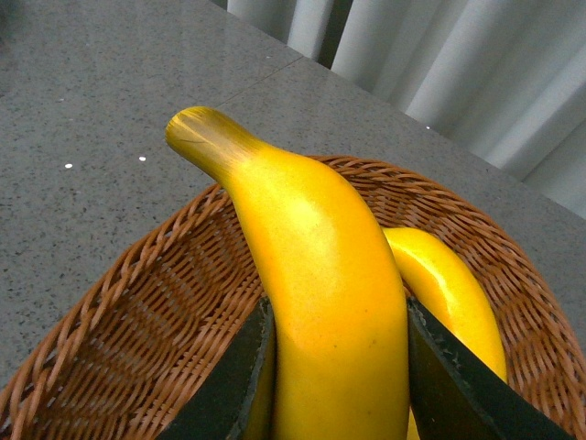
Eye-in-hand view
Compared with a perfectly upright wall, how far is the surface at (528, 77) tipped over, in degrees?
0°
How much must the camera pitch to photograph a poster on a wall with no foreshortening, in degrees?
50°
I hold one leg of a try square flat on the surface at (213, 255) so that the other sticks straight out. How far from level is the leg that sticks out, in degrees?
30°
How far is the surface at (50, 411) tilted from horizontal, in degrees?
75°
